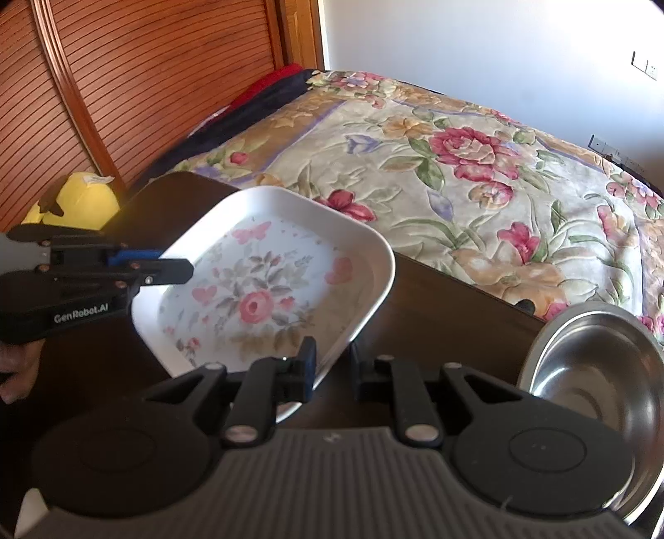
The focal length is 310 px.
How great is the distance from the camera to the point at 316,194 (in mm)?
661

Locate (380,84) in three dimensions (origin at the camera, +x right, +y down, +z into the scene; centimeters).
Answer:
(16.7, -69.5, 97.8)

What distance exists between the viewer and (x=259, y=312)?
0.563ft

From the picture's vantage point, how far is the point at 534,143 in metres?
0.764

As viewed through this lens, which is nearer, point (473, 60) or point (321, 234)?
point (321, 234)

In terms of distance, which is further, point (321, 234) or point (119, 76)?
point (119, 76)

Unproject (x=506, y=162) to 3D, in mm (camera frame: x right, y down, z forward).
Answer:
(465, -298, 704)

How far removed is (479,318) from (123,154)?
0.850 meters

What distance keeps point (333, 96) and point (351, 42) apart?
111.0cm

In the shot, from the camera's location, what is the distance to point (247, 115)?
31.51 inches

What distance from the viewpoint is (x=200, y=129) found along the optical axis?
30.03 inches

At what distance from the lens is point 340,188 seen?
667 mm

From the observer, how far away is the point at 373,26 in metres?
1.397

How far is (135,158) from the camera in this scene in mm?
655

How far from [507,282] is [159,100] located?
93.3cm

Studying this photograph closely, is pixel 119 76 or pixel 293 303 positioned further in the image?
pixel 119 76

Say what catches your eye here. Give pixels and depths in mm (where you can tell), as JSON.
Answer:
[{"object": "plate", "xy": [257, 299], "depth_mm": 176}, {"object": "steel bowl", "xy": [594, 373]}, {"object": "yellow plush toy", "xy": [79, 203], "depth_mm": 440}]

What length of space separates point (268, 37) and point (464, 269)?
96.5 cm
